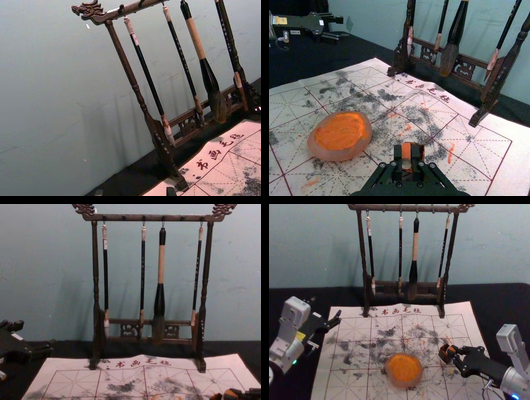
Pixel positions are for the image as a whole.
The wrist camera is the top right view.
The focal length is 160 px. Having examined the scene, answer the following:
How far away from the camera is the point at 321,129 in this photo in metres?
0.256

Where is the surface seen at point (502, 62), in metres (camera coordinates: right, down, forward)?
(0.178, -0.060, 0.271)

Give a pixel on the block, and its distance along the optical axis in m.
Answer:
[406, 152], 0.150 m

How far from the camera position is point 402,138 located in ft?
0.874

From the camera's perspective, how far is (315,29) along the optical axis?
0.347m

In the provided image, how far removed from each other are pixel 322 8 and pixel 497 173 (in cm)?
103.0

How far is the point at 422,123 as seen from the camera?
0.299m

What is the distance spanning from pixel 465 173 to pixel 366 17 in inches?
27.09

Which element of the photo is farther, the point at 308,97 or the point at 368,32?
the point at 368,32

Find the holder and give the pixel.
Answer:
(422, 151)

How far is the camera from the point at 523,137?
282mm

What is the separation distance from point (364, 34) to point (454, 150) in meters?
0.649

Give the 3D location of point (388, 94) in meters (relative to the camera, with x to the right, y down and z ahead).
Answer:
(-0.024, -0.007, 0.377)

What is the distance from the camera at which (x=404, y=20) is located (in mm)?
550

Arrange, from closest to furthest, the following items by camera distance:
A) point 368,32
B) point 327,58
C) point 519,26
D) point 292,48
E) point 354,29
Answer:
point 519,26 < point 327,58 < point 292,48 < point 368,32 < point 354,29

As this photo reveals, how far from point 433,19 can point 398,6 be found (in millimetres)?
151

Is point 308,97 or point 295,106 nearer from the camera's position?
point 295,106

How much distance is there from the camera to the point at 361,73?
45.9 centimetres

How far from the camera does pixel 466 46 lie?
0.433m
